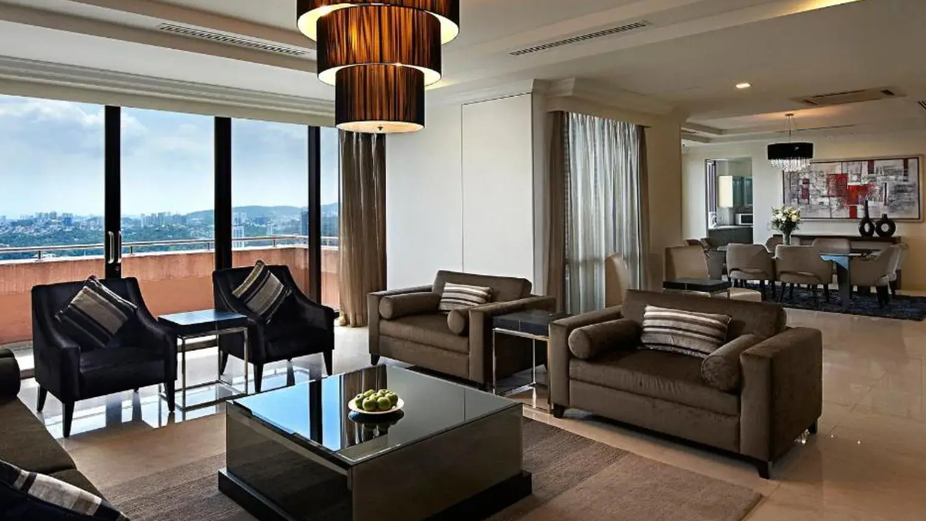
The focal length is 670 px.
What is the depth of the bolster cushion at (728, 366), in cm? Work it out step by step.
Edge pixels: (748, 333), (719, 390)
Physical size ~ 32.6 cm
Apparent size = sqrt((748 - 719)**2 + (390 - 333)**2) = 64 px
Depth = focal length * physical size / apparent size = 670 * 32.6 / 64 = 341.3 cm
